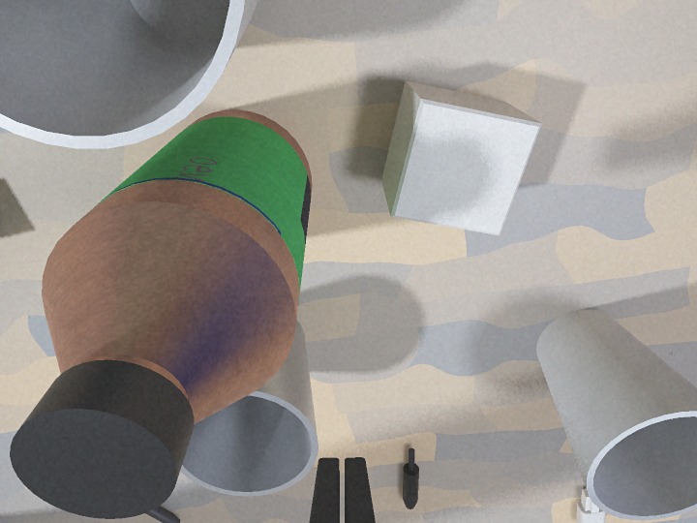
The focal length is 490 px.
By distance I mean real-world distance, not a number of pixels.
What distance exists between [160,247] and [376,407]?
0.727ft

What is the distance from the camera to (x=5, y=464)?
0.320m

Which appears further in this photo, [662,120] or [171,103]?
[662,120]

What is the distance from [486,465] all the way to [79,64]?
0.322 m

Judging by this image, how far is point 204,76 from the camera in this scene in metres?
0.109

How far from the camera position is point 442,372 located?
29.3 cm

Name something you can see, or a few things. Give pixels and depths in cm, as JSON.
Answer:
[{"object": "plug", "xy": [410, 481], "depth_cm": 32.2}, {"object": "cup", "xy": [259, 435], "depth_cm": 24.9}, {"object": "cube", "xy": [456, 158], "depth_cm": 18.4}, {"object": "bottle", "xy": [166, 313], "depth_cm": 10.7}]

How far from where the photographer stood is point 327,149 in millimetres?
227

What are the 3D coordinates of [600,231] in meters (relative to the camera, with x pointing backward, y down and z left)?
(-0.251, -0.015, -0.129)

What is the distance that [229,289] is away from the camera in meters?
0.117

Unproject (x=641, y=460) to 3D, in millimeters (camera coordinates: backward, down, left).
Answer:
(-243, 99, -145)

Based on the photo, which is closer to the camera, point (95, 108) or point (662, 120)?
point (95, 108)

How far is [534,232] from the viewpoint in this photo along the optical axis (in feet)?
0.822

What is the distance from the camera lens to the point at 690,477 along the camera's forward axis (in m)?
0.226

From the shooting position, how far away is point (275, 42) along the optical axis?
205 mm

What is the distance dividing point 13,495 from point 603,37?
441 millimetres

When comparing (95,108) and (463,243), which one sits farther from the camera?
(463,243)

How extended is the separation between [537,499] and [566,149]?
0.255 meters
